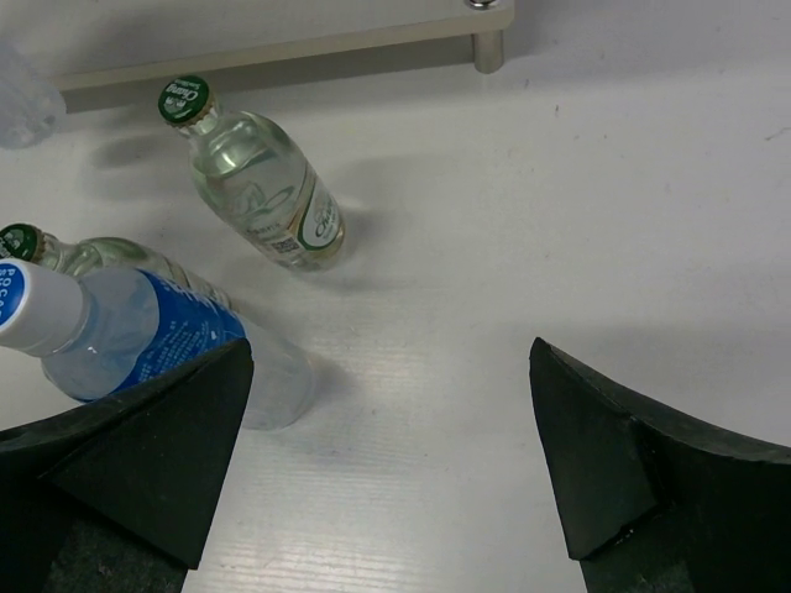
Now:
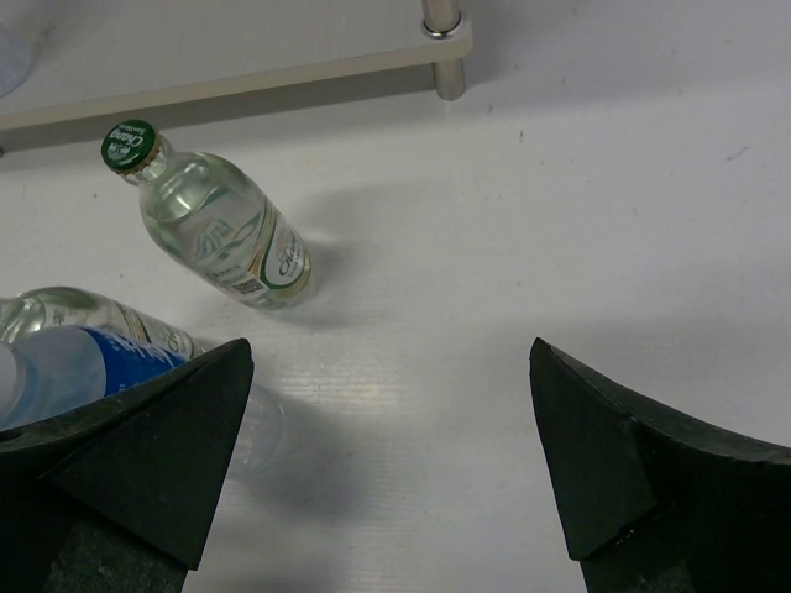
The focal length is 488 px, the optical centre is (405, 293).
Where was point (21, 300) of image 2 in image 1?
[79, 247]
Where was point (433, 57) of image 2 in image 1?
[473, 28]
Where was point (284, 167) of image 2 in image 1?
[322, 135]
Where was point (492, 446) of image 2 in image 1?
[513, 411]
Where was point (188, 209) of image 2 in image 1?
[233, 166]
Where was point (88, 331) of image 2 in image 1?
[142, 272]
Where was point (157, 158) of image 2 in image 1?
[209, 114]
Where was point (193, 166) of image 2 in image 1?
[241, 125]
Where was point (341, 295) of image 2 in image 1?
[372, 261]
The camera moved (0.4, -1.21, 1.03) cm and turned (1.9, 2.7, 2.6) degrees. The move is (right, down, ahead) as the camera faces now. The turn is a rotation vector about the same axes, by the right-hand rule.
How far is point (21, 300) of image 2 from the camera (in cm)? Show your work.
Same point in image 1: (79, 247)
Lens distortion: small
With the camera's turn undone = (79, 247) rotated by (-1.9, -2.7, -2.6) degrees = (44, 278)
Parallax in x = 44 - 21 = 23 px
Pixels from centre = 44 - 405 = -361 px
Depth = (focal length × move right - pixels from centre × move ahead) / parallax = (488 × 0.4 - (-361) × 1.03) / 23 = (195.2 - (-371.83)) / 23 = 567.03 / 23 = 24.7 cm
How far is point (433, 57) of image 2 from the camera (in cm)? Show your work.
Same point in image 1: (473, 28)
Lens distortion: small
With the camera's turn undone = (473, 28) rotated by (-1.9, -2.7, -2.6) degrees = (437, 48)
Parallax in y = 48 - 57 = -9 px, too small to triangulate
Depth by eye ≈ 35.0 cm
